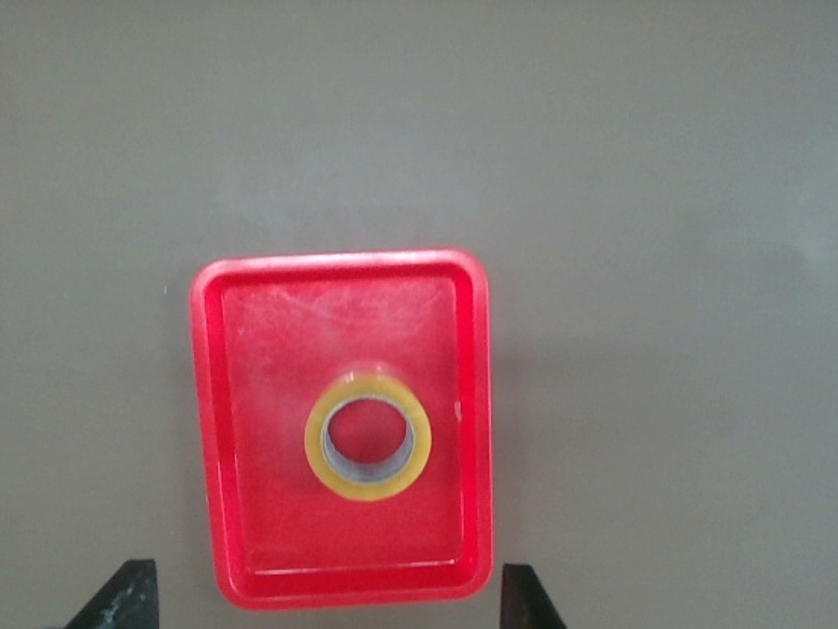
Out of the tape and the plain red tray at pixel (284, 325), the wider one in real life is the plain red tray.
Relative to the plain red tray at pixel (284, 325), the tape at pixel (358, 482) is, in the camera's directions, 71 millimetres right, 143 millimetres down and 28 millimetres back.
